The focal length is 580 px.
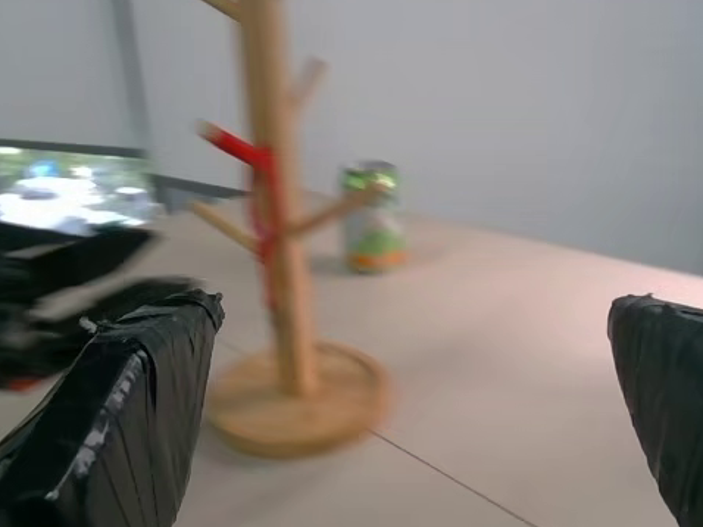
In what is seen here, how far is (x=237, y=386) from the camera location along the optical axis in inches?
15.97

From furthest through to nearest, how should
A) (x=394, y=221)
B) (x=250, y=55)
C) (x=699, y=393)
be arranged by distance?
1. (x=394, y=221)
2. (x=250, y=55)
3. (x=699, y=393)

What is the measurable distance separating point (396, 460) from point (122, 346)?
30.0 cm

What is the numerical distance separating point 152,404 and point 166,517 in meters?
0.017

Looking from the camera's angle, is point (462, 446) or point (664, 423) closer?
point (664, 423)

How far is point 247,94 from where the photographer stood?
1.053ft

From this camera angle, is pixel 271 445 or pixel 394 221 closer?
pixel 271 445

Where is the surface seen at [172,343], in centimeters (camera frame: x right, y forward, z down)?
(-2.5, 8.0, 1.1)

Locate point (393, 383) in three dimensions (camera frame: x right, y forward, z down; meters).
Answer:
(0.030, 0.421, 0.087)

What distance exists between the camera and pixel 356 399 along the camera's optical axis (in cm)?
38.6

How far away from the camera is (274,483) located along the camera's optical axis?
1.098 feet

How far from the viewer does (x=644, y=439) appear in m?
0.089

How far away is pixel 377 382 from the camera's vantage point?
1.324 feet

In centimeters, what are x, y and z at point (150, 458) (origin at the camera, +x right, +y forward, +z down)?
(-2.5, 7.2, 2.4)

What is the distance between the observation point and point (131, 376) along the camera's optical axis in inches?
2.70

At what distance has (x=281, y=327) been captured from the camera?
1.217ft

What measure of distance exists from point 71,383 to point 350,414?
0.316 m

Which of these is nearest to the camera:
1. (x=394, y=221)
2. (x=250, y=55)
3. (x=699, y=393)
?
(x=699, y=393)

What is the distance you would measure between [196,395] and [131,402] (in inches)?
0.91

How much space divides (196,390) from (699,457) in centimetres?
7.1

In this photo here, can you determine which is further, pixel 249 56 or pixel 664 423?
pixel 249 56

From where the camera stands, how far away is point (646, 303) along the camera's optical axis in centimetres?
9.1
